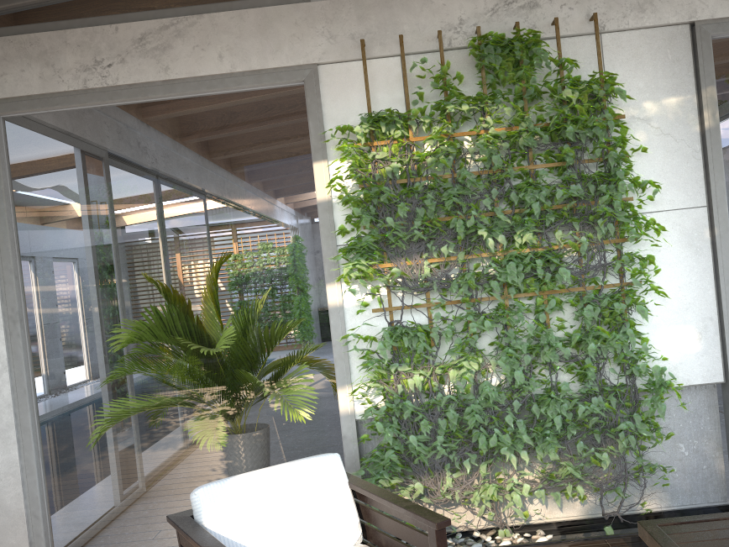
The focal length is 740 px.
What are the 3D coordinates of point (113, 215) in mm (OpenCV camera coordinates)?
(-1352, -312, 4075)

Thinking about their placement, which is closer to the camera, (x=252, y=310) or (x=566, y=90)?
(x=566, y=90)

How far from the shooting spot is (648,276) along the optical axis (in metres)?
3.76

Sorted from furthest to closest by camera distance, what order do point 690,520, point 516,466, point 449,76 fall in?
point 449,76 > point 516,466 > point 690,520

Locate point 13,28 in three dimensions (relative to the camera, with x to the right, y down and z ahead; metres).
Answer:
(-1.87, -1.30, 4.06)

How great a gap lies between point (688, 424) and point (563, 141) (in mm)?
1675

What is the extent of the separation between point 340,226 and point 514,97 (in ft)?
3.64

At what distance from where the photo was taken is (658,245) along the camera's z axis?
12.4 ft

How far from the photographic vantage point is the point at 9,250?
4063mm

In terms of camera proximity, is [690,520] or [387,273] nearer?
[690,520]

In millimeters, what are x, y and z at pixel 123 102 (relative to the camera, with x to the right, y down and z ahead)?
(-1298, -917, 4072)

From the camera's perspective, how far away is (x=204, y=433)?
13.3 ft

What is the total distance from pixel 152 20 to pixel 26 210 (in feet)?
4.02

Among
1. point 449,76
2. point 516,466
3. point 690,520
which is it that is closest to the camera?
point 690,520

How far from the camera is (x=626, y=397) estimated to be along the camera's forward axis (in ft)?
12.5

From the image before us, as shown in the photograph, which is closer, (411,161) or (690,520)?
(690,520)

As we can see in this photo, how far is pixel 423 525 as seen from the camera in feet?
9.22

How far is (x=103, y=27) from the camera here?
4.02 meters

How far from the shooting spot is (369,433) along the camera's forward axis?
160 inches

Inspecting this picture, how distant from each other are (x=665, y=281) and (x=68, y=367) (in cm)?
325

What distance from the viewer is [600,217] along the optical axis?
12.4 feet

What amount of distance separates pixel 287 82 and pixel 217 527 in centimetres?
230

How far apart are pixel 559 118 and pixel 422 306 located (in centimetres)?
120
